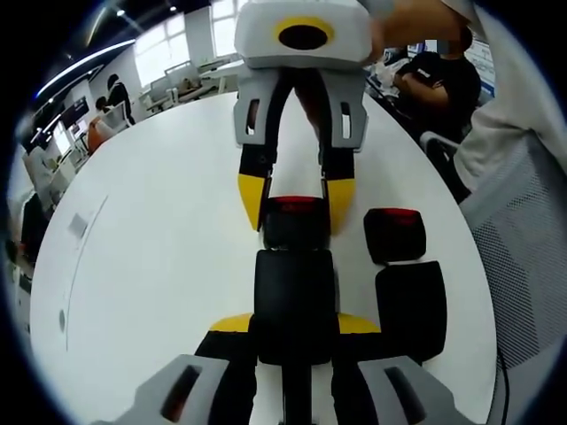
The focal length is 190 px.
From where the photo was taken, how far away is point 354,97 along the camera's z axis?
0.10 meters

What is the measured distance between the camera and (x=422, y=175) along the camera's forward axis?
0.21m

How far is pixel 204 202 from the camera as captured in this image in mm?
188

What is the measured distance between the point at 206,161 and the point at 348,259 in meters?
0.22

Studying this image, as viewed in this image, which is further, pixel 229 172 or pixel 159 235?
pixel 229 172

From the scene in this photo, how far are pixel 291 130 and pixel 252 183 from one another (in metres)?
0.18

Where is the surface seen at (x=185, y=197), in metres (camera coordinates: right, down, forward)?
(-0.126, -0.033, 0.194)

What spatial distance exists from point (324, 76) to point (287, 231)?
11.8 cm

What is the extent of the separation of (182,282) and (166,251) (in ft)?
0.14

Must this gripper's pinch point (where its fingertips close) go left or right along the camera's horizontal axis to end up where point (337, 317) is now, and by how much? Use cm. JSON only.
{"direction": "right", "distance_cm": 2.1}

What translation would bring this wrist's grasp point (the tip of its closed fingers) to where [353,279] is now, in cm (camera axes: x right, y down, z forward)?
(4.4, -1.6, 2.4)

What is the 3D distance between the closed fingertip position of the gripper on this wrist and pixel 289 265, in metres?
0.04

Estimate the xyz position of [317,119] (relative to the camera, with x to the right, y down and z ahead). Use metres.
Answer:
(0.021, -0.092, 0.142)

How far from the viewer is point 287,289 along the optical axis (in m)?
0.10

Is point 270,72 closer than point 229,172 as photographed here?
Yes

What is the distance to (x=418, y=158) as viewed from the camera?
0.786 ft

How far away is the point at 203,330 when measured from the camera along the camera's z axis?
11.5cm

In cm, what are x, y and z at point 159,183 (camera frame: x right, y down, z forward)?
(-18.9, -6.0, 21.4)

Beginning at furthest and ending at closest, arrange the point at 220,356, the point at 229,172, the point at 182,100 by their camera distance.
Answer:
the point at 182,100
the point at 229,172
the point at 220,356

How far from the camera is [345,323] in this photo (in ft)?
0.29

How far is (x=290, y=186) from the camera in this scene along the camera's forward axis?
0.20 metres

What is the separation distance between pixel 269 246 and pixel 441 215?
0.20 meters

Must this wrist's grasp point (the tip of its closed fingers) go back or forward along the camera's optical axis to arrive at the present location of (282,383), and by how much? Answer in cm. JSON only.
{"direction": "back", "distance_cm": 2.1}

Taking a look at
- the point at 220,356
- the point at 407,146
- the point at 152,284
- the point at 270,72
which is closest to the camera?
the point at 220,356

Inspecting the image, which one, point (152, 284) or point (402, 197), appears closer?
point (152, 284)

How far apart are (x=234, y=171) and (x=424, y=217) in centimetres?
23.1

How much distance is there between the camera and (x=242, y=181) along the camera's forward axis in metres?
0.14
